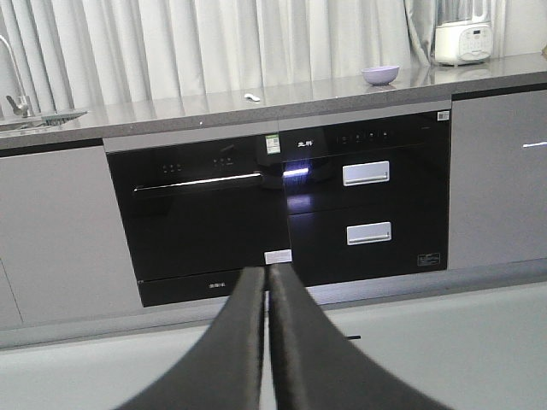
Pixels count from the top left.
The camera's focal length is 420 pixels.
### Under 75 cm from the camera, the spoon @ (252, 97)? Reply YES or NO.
NO

